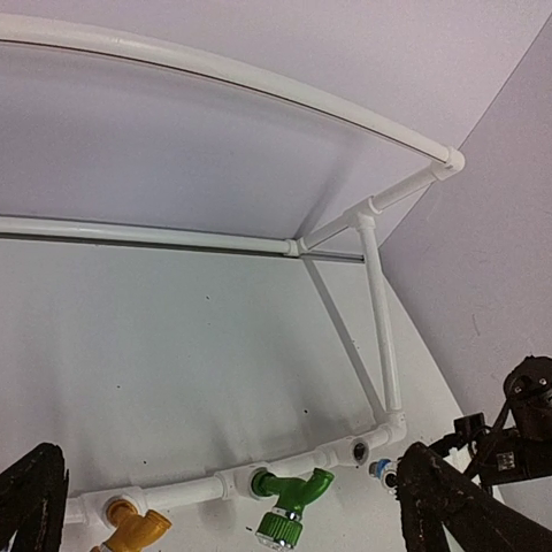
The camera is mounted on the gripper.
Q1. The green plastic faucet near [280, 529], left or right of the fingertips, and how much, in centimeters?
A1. Probably 3.8 cm right.

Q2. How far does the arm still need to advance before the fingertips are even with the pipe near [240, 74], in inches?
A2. About 10.9 in along the axis.

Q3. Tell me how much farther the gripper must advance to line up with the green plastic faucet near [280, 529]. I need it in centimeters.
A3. Looks like 9.9 cm.

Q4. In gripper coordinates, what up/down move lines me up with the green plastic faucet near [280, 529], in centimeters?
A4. You'd move 23.9 cm down.

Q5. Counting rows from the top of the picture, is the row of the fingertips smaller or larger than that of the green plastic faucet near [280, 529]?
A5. The row number is smaller for the fingertips.

